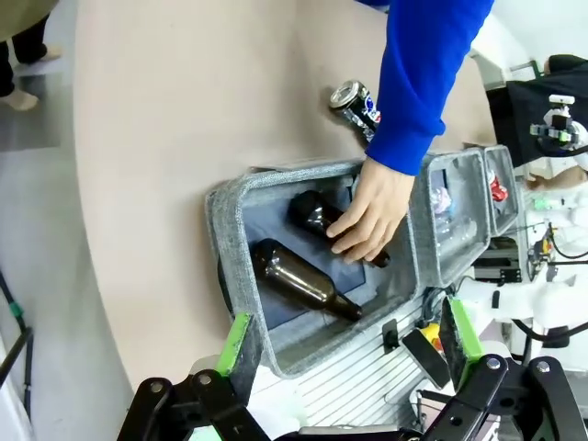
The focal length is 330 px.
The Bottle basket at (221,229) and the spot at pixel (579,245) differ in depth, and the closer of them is the Bottle basket at (221,229).
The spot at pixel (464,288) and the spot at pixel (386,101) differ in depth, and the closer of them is the spot at pixel (386,101).
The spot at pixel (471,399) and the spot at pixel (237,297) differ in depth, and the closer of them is the spot at pixel (471,399).
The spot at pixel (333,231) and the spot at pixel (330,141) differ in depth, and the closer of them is the spot at pixel (333,231).
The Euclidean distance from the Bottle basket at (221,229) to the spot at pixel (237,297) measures 75 mm.
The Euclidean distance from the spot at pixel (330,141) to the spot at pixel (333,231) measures 166 mm.
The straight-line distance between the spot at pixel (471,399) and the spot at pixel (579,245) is 2683 mm.
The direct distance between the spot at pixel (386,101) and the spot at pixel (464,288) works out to 848 mm.
